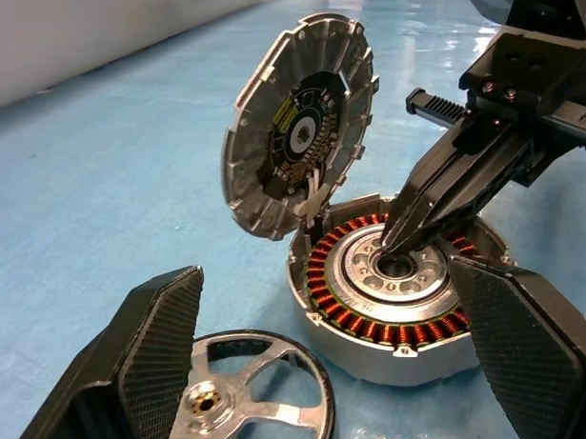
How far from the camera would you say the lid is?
0.145 m
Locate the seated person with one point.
Not in the image
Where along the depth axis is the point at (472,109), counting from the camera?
0.169 m
